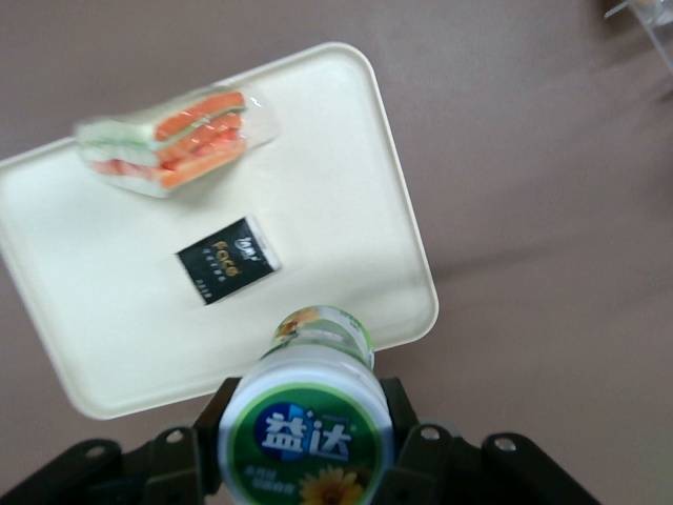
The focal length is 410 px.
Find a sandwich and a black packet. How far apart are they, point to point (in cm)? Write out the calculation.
Sandwich: pixel (175, 140), depth: about 27.3 cm
Black packet: pixel (226, 259), depth: about 34.8 cm
Offset across the image: about 8.3 cm
Depth offset = 34.8 - 27.3 = 7.5 cm
Straight-line distance = sqrt(offset across the image^2 + depth offset^2) = sqrt(8.3^2 + 7.5^2) = 11.2 cm
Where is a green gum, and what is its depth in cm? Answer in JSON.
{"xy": [309, 420], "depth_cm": 11.8}
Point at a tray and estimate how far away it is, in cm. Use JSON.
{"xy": [347, 189], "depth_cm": 35.8}
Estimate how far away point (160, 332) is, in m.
0.40
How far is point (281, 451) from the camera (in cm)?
11.8
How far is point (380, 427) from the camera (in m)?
0.12
